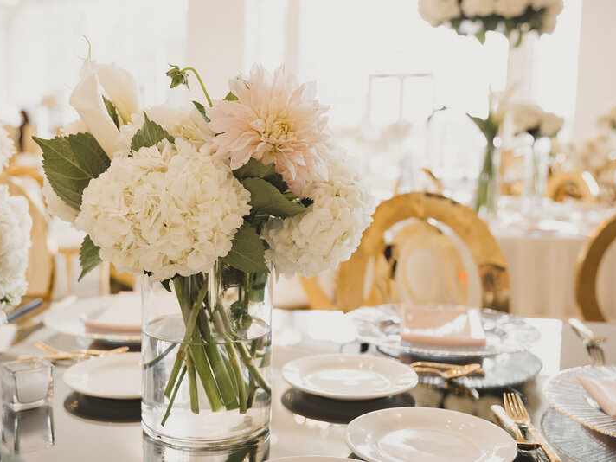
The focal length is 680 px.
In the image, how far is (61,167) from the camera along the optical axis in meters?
0.70

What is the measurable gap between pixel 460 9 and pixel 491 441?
6.83 feet

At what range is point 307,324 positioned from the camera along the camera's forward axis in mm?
1344

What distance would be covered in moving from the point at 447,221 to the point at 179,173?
1.09 meters

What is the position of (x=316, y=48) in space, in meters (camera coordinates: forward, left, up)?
(8.79, -0.11, 2.38)

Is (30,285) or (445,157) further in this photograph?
(445,157)

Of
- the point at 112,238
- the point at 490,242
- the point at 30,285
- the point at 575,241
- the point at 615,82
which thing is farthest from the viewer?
the point at 615,82

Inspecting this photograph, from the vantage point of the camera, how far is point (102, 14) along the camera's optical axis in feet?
31.8

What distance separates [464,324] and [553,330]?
0.82ft

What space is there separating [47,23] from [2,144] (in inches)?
410

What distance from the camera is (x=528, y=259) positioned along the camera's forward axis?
2602mm

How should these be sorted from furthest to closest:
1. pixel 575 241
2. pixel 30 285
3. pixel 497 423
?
pixel 575 241 > pixel 30 285 > pixel 497 423

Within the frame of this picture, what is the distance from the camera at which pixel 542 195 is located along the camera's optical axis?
323cm

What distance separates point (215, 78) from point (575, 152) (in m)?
3.33

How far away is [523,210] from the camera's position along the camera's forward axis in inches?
122

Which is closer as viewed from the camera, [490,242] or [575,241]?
[490,242]

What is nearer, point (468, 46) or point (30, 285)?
point (30, 285)

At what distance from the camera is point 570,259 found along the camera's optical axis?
8.54ft

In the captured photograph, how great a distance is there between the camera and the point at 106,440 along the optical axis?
0.79 meters

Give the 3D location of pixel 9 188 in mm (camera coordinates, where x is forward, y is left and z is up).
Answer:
(2186, 957, 138)

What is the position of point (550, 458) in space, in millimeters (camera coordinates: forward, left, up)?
(721, -261, -245)

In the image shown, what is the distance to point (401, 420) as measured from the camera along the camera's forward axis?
802mm

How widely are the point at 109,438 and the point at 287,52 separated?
828cm
